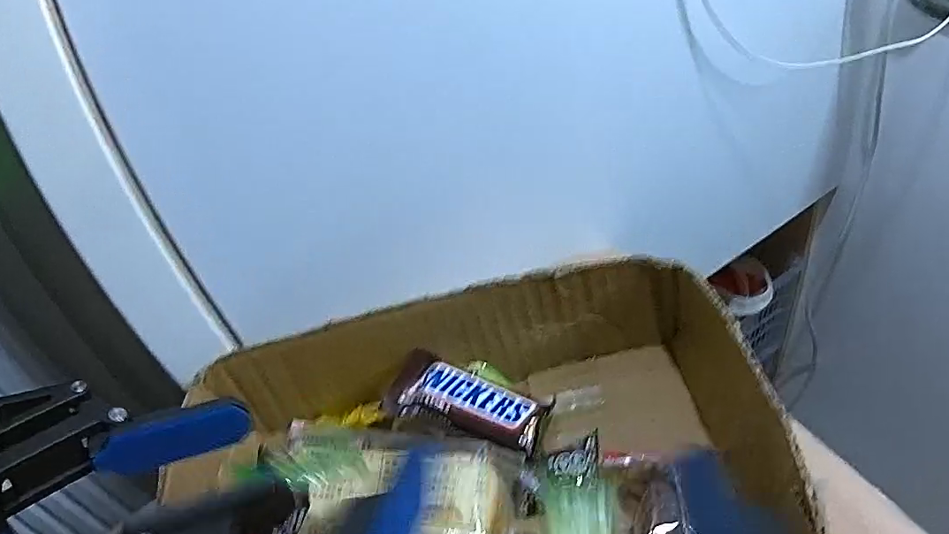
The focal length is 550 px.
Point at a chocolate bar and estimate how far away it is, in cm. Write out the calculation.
Position in the image: (466, 400)
Endpoints: (397, 378), (537, 440)
Size in the image = sqrt((537 - 397)^2 + (440 - 378)^2) = 153 px
Physical size: about 7.2 cm
Depth = focal length * physical size / size in the image = 550 * 7.2 / 153 = 25.9 cm
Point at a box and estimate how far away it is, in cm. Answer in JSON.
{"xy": [633, 329], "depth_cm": 28.0}
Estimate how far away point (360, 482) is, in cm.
20.8
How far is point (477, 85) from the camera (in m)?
0.27
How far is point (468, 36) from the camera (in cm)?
25.3
